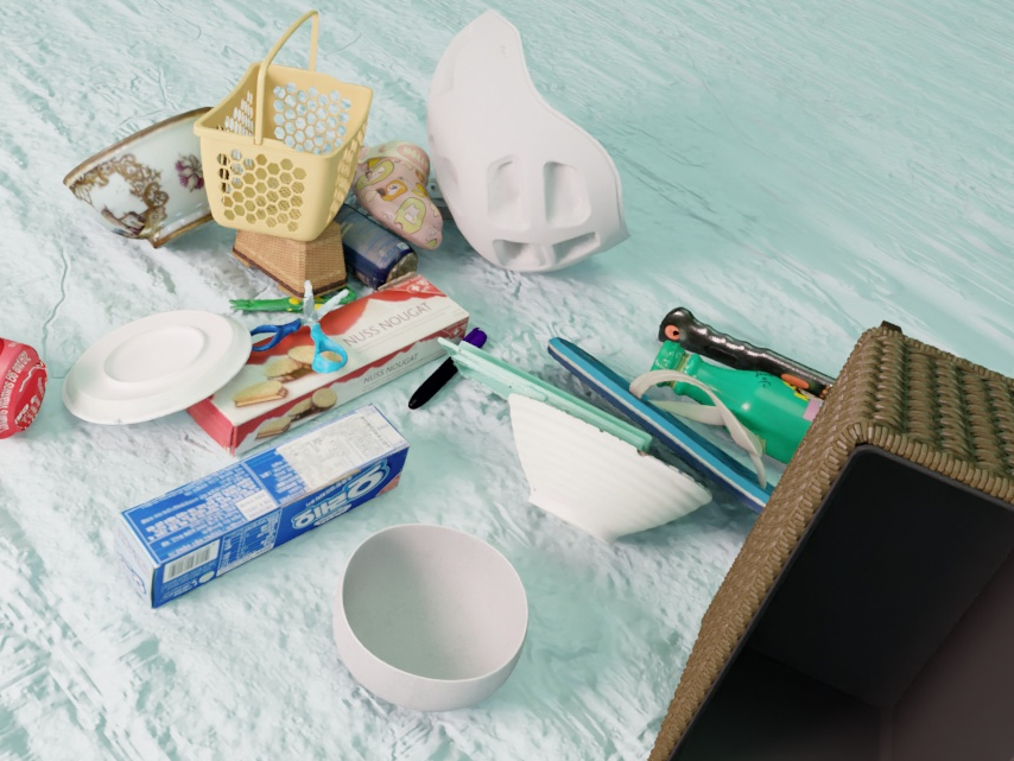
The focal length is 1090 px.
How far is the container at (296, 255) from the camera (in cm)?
104.0
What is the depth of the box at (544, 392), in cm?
91.5
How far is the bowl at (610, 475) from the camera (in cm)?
85.7
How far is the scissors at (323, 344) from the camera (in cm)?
93.6
